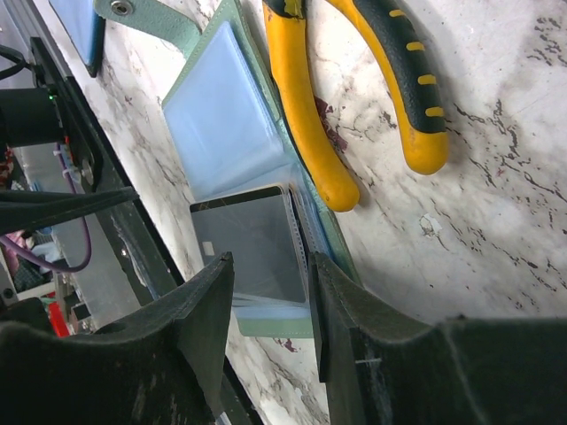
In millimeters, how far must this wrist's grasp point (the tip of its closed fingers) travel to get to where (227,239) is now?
48

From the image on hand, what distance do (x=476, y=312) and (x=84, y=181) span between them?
440 mm

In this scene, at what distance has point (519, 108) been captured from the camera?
90 millimetres

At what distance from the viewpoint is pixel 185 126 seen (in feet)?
0.653

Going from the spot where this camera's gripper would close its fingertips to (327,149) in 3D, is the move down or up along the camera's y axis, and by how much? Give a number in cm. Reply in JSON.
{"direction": "up", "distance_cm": 4.4}

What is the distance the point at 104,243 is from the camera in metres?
0.462

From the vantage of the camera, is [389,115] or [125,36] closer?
[389,115]

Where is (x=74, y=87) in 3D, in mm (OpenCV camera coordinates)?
(-233, -141, 378)

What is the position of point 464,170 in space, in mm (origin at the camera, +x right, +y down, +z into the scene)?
(54, -14, 104)

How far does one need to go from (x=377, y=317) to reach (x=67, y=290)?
0.942 m

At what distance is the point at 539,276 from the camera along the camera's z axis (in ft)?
0.320

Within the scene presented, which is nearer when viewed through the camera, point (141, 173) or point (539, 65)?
point (539, 65)

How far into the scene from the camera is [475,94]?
9.6 centimetres

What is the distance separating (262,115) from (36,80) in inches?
16.47

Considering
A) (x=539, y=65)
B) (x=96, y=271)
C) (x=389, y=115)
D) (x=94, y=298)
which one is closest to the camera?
(x=539, y=65)

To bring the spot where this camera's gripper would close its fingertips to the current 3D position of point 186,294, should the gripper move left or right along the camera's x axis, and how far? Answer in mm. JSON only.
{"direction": "left", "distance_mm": 23}

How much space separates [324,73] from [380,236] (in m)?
0.066

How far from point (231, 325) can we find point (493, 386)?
238 millimetres

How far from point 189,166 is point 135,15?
0.082 metres

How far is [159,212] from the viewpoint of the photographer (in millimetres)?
292

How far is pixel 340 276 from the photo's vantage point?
11.3 cm

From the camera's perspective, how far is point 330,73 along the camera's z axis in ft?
0.424

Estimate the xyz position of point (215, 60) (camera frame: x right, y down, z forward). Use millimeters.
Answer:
(-33, -72, 162)

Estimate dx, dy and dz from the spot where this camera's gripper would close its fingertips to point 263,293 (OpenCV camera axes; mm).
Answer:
(-6, 21, 29)

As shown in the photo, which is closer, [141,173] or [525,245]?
[525,245]

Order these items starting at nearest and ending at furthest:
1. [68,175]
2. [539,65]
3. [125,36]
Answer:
[539,65] < [125,36] < [68,175]

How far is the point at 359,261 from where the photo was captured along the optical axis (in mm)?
146
